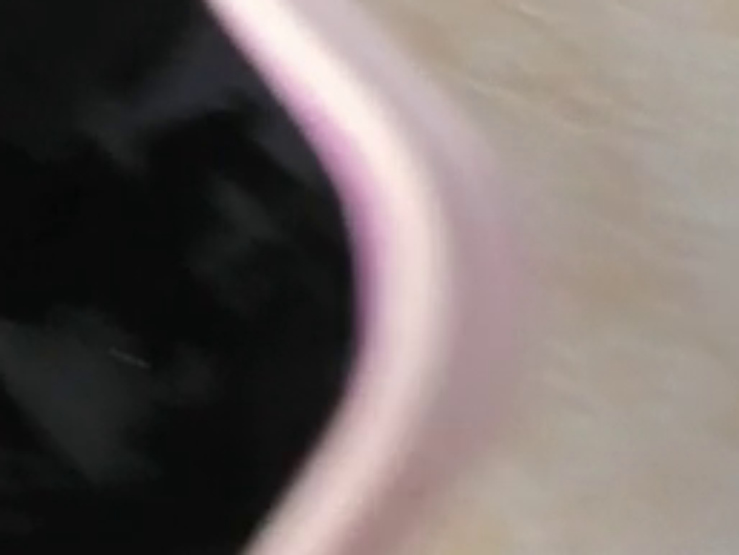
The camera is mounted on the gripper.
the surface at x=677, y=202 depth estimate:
50.4 cm.
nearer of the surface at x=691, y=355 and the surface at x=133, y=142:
The surface at x=133, y=142.
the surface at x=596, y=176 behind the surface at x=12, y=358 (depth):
40.1 cm.
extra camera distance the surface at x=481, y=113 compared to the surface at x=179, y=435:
44.8 cm.
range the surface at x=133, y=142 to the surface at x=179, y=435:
2.1 cm.
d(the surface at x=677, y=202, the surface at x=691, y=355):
6.7 cm.
